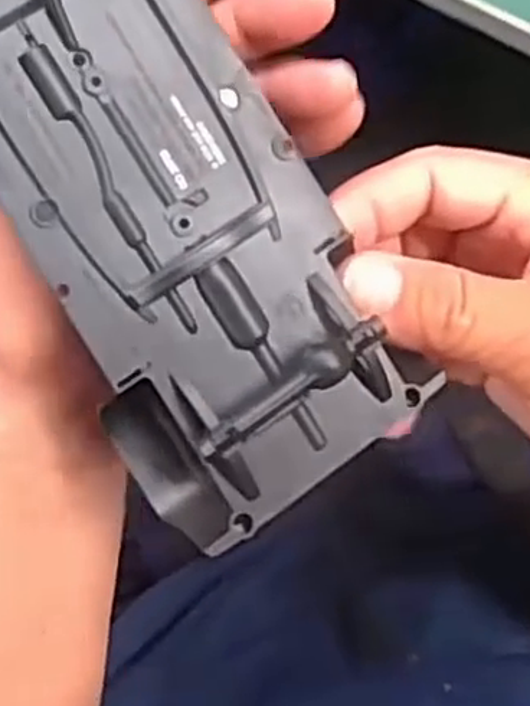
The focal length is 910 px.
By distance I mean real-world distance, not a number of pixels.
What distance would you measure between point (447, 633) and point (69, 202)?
214 mm

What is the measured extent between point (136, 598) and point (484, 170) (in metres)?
0.266

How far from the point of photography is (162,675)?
39.3 cm

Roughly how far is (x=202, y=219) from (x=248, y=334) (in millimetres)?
29

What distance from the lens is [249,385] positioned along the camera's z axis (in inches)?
8.63

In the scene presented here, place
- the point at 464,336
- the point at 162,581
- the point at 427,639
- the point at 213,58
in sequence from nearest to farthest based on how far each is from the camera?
the point at 213,58
the point at 464,336
the point at 427,639
the point at 162,581

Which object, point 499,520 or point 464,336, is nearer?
point 464,336

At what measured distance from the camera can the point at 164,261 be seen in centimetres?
21.0

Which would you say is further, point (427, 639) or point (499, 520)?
point (499, 520)

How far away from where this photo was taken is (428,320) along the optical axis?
0.771 feet

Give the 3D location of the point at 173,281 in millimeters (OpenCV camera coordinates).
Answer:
(-21, -17, 211)

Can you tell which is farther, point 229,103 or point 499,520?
point 499,520

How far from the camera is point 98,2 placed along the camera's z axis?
20.1 centimetres

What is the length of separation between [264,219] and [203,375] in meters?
0.039

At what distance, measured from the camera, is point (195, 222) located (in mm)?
212

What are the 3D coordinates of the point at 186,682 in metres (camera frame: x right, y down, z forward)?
(-0.033, 0.126, 0.386)

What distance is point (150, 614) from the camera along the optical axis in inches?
16.32

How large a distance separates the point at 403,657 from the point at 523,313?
14.3cm

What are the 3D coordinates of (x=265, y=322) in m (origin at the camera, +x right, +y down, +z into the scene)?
(0.000, -0.008, 0.220)

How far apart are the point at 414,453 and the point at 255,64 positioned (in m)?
0.244

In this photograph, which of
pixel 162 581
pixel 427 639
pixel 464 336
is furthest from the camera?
pixel 162 581

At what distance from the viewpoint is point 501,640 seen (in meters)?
0.343

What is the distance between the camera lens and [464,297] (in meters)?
0.233
